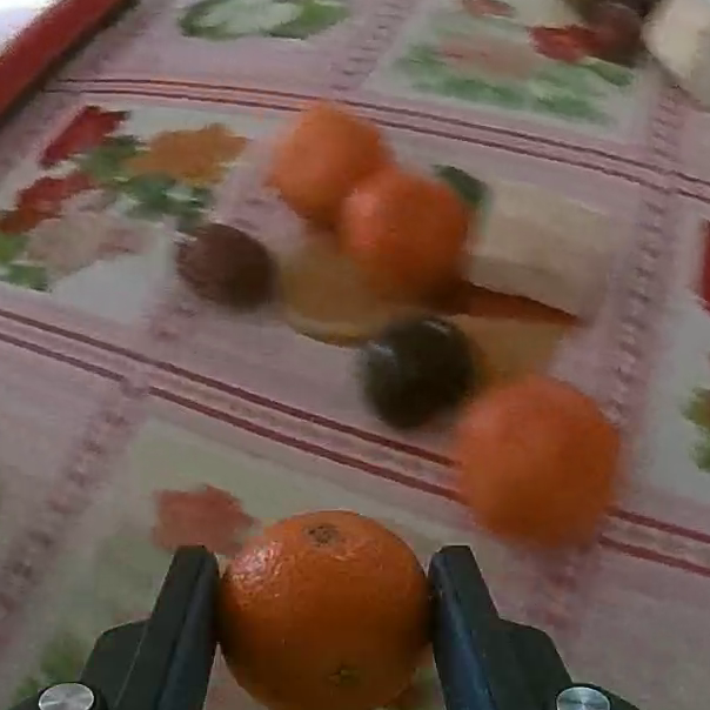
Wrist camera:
Q1. Suppose a person claims the dark round fruit at 421,362 is farther from the lens than the tangerine at 322,611. Is that person right or wrong?
A1. right

Q2. Pulled directly away from the camera, would the dark round fruit at 421,362 lead the way ahead of the tangerine at 322,611?
A2. yes

